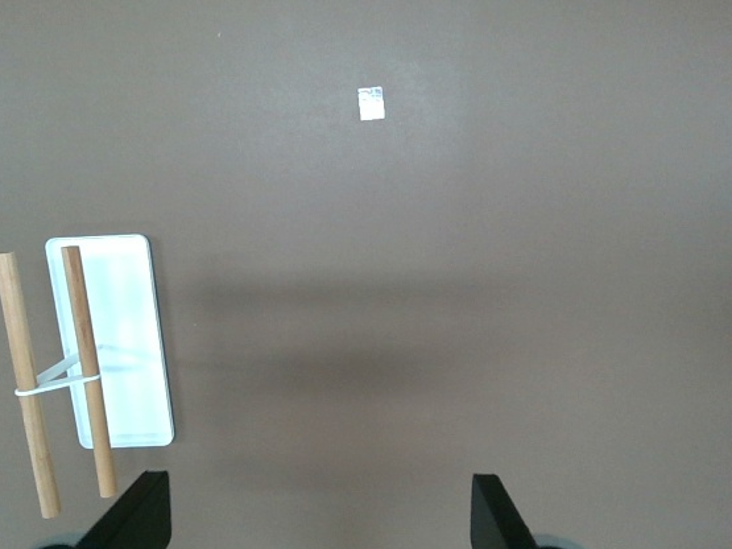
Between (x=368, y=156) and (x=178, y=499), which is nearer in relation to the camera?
(x=368, y=156)

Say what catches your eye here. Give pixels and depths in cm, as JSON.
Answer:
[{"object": "small white tag", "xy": [373, 103], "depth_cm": 51.5}, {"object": "white tray", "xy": [127, 351], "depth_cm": 54.7}]

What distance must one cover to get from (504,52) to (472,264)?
21.3 cm

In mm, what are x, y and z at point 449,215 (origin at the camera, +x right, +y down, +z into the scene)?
(86, -61, 538)

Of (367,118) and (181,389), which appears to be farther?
(181,389)

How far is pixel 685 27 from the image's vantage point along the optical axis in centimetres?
51.2

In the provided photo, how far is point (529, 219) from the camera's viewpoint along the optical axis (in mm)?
541

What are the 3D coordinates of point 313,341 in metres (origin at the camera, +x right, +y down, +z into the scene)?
(-0.058, 0.073, 0.557)

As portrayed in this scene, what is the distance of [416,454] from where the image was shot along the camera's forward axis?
1.919ft

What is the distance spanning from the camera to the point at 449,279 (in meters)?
0.550

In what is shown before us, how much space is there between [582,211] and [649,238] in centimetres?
8.0

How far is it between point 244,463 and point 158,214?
29.6 centimetres

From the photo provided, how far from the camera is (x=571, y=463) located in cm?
59.3

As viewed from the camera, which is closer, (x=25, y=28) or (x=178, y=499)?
(x=25, y=28)

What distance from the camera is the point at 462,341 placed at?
56.2cm

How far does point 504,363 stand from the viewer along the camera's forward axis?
568mm

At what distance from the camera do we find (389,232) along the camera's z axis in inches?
21.21

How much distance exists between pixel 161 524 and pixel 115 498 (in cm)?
53.5
